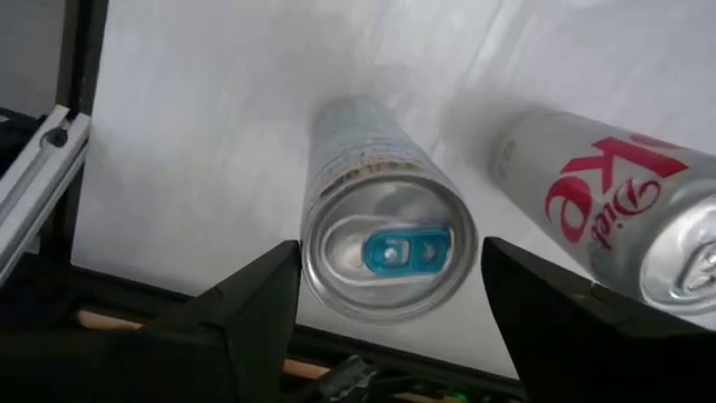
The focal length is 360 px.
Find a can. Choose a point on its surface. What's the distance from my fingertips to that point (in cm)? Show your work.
Where the fingertips would meet: pixel (391, 263), depth: about 10.9 cm
Can: pixel (388, 234), depth: about 10.2 cm
Ahead = object depth - fingertip depth = 10.2 - 10.9 = -0.7 cm
Right of the fingertips: about -0.2 cm
Down from the fingertips: about -0.9 cm
Straight-line distance = sqrt(ahead^2 + right^2 + down^2) = sqrt((-0.7)^2 + (-0.2)^2 + (-0.9)^2) = 1.2 cm
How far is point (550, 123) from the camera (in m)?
0.208
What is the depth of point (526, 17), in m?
0.208
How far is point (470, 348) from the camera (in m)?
0.302
